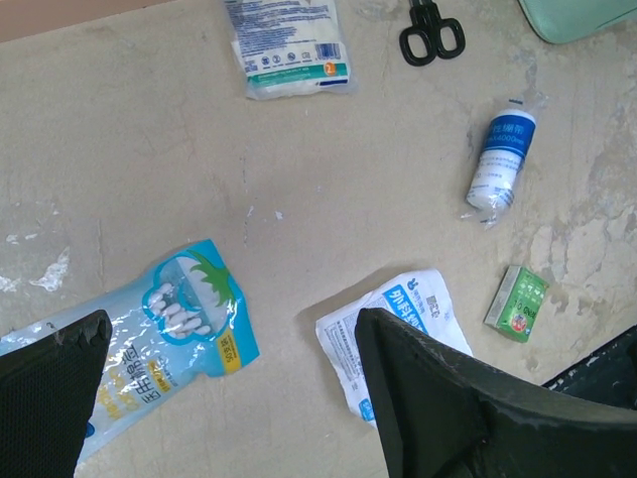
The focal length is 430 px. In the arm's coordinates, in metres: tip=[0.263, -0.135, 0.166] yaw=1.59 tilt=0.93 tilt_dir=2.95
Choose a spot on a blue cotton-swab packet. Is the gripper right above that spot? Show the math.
Blue cotton-swab packet: pixel (174, 318)
Going straight down, the gripper lands at: (191, 298)
Gap right in the image ≈ -0.010 m
Gap up in the image ≈ -0.013 m
Image right, in the arm's axes = (cos(yaw), sin(yaw)) = (cos(1.59), sin(1.59)) = (-0.019, 1.000)
Image up, in the arm's axes = (-sin(yaw), cos(yaw)) = (-1.000, -0.019)
Move = gap right × image right + gap up × image up = -0.010 × (-0.019, 1.000) + (-0.013) × (-1.000, -0.019) = (0.013, -0.010) m
New position = tip + move = (0.263, -0.135) + (0.013, -0.010) = (0.276, -0.145) m
Distance to move = √(0.013² + (-0.010)²) = 0.016 m
Lined up (within 0.02 m)? 0.016 < 0.02, so yes
